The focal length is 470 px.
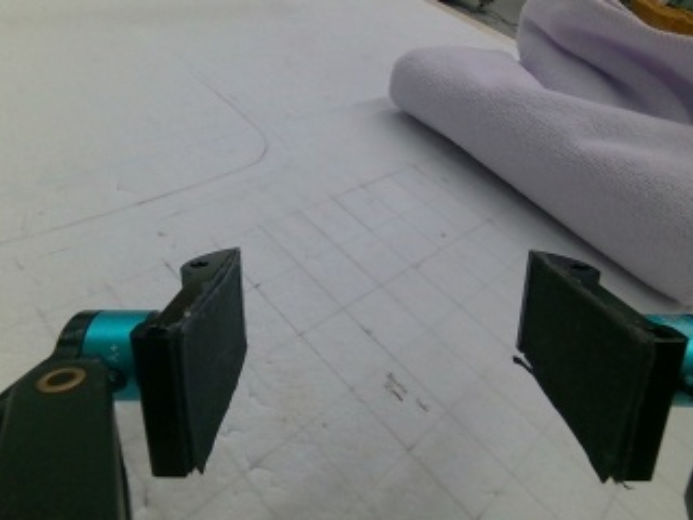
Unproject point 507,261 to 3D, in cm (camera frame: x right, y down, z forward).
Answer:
(7.0, 0.1, 20.6)

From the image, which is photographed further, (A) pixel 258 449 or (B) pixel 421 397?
(B) pixel 421 397

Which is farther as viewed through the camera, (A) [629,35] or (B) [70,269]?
(A) [629,35]

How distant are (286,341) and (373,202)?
8.8cm

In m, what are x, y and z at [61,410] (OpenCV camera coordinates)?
(-0.036, 0.019, 0.059)

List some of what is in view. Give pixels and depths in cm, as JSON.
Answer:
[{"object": "towel", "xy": [613, 139], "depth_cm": 21.3}]

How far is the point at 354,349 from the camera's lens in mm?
152

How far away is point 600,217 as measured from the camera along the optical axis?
21.5 centimetres

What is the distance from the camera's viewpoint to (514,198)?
246 millimetres

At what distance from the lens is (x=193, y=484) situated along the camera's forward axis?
0.112 meters

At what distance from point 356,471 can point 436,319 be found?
2.55 inches

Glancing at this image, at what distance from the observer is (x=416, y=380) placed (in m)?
0.149

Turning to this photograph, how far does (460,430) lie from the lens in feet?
0.462

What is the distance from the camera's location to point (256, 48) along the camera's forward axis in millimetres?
300

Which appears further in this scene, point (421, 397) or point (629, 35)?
point (629, 35)

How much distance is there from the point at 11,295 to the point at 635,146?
247 mm

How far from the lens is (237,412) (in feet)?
0.418

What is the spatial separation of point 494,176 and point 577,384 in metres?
0.190
